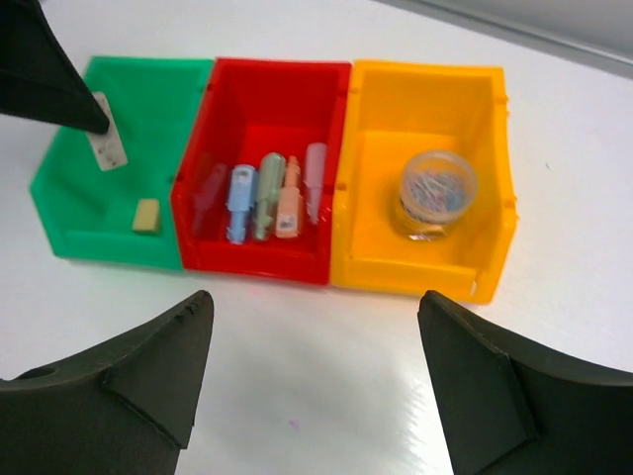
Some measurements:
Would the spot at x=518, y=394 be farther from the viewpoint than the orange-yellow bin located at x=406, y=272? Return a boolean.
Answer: false
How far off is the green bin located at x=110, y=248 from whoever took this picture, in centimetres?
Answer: 31.5 cm.
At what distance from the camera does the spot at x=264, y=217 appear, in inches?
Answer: 13.2 in from the camera.
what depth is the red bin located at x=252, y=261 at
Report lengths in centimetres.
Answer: Maybe 29.7 cm.
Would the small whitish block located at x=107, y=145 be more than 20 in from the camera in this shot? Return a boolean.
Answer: false
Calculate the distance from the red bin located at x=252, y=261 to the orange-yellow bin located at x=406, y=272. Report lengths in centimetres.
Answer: They're about 11.5 cm apart.
